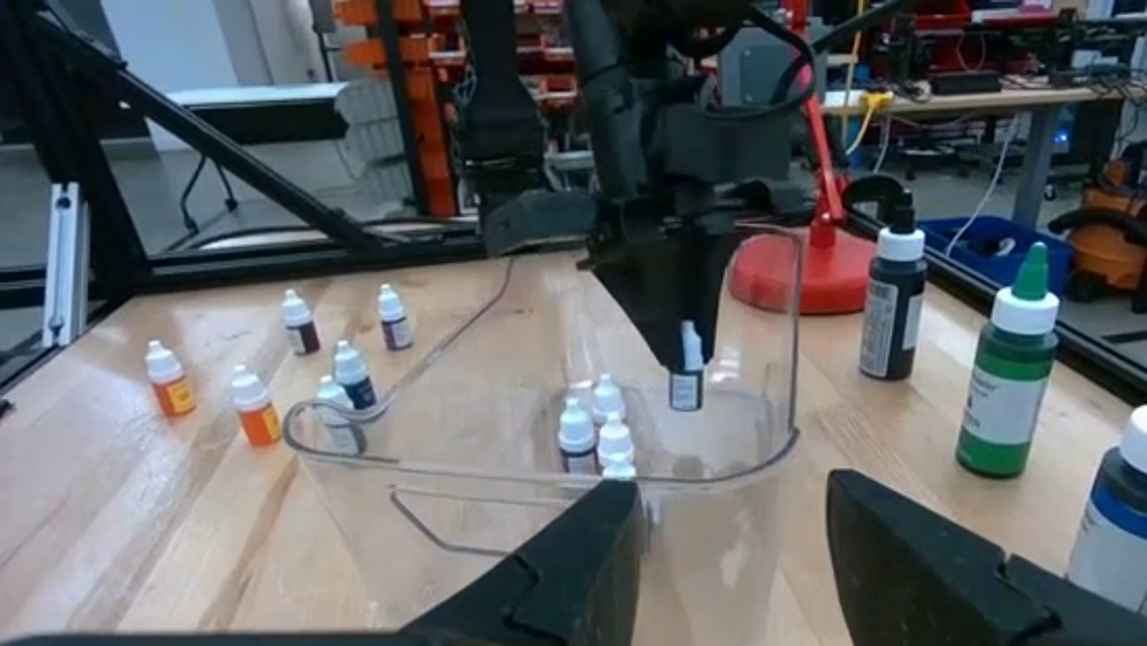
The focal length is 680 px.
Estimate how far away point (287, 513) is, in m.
0.346
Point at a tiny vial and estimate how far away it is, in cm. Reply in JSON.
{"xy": [172, 387], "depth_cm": 43.6}
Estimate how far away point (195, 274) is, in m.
0.656
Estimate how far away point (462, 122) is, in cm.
62.7
